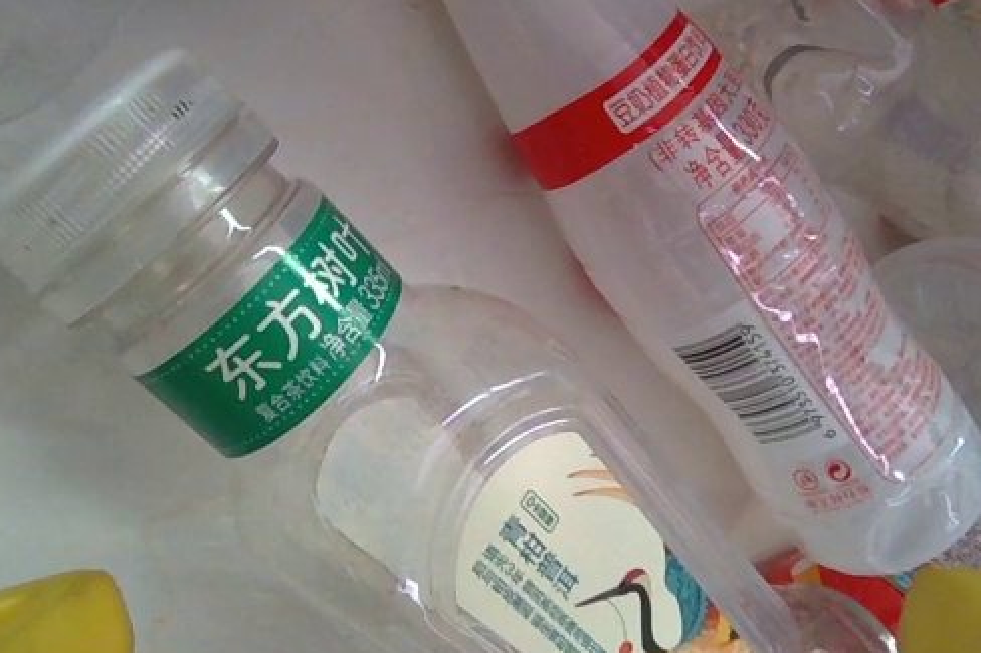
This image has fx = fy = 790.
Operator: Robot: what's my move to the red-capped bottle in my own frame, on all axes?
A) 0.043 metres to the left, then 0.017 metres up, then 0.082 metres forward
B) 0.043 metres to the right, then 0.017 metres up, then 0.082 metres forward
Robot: B
